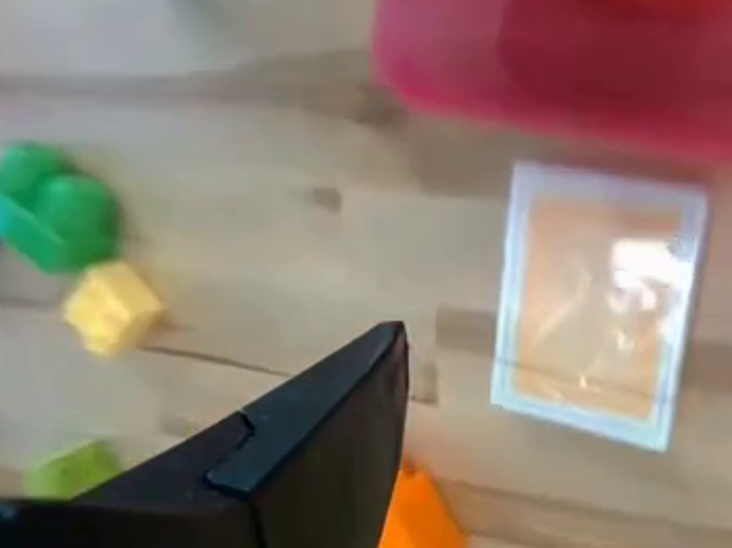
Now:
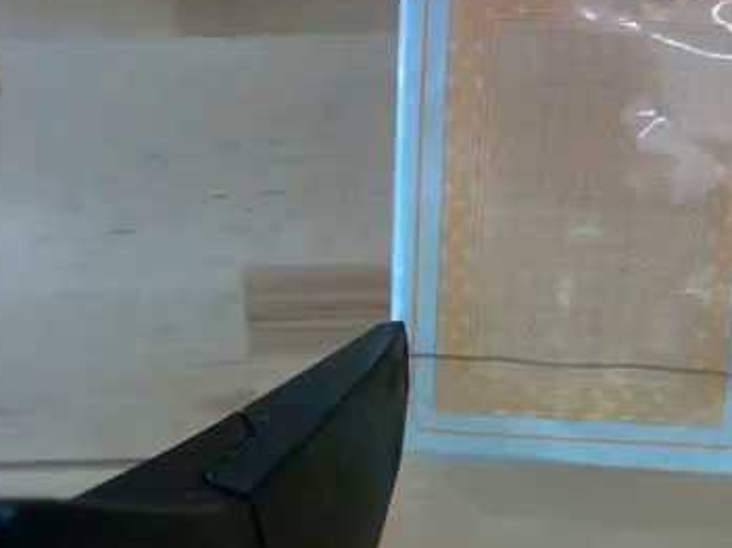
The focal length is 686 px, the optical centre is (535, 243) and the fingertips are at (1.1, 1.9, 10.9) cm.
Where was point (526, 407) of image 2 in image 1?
[554, 393]
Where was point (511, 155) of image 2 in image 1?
[558, 273]
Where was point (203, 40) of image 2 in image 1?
[430, 197]
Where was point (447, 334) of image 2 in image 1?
[519, 353]
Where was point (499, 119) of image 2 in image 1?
[551, 259]
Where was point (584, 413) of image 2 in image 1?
[584, 403]
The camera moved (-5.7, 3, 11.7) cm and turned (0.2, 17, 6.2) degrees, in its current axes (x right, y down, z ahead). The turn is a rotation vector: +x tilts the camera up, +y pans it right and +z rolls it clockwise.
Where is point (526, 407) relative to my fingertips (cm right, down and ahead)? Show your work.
In image 1: (554, 393)
Lens distortion: small
With the camera's turn undone = (554, 393) rotated by (-0.2, -17, -6.2) degrees = (363, 409)
Shift in x = 363 - 526 = -163 px
Pixels from centre = 363 - 535 = -172 px
Depth = (focal length * move right - pixels from centre * move ahead) / shift = (686 * (-5.7) - (-172) * 11.7) / (-163) = (-3910.2 - (-2012.4)) / (-163) = -1897.8 / (-163) = 11.6 cm
Right of the camera = (x - centre x) * depth / focal length = (526 - 535) * 11.6 / 686 = -0.2 cm
Down from the camera = (y - centre y) * depth / focal length = (407 - 243) * 11.6 / 686 = 2.8 cm
Offset = (right, down, depth) - fingertips = (-0.2, 2.8, 11.6) - (1.1, 1.9, 10.9) = (-1.3, 0.9, 0.7) cm
Is that point where the fingertips would close? maybe
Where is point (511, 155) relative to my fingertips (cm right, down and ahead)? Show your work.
In image 1: (558, 273)
Lens distortion: small
With the camera's turn undone = (558, 273) rotated by (-0.2, -17, -6.2) degrees = (354, 285)
Shift in x = 354 - 511 = -157 px
Pixels from centre = 354 - 535 = -181 px
Depth = (focal length * move right - pixels from centre * move ahead) / shift = (686 * (-5.7) - (-181) * 11.7) / (-157) = (-3910.2 - (-2117.7)) / (-157) = -1792.5 / (-157) = 11.4 cm
Right of the camera = (x - centre x) * depth / focal length = (511 - 535) * 11.4 / 686 = -0.4 cm
Down from the camera = (y - centre y) * depth / focal length = (155 - 243) * 11.4 / 686 = -1.5 cm
Offset = (right, down, depth) - fingertips = (-0.4, -1.5, 11.4) - (1.1, 1.9, 10.9) = (-1.5, -3.4, 0.5) cm
Is that point where the fingertips would close? no
